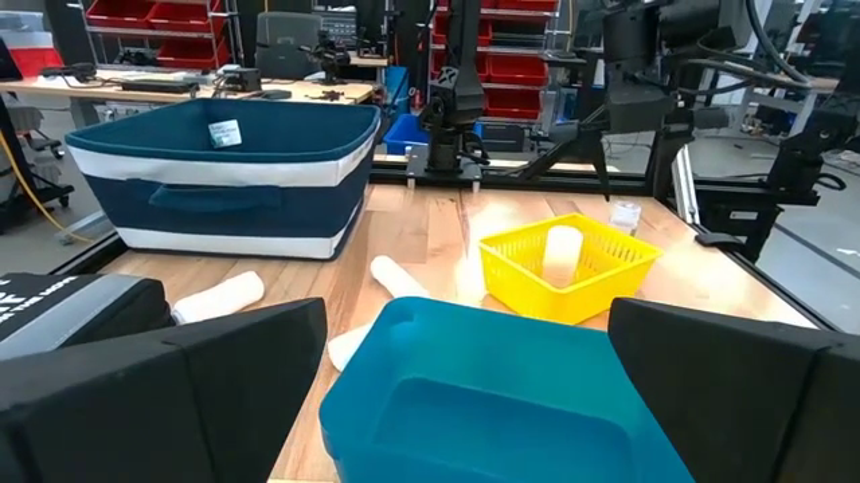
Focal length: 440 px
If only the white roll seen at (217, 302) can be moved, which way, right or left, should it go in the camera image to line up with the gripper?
right
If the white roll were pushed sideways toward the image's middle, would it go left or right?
right
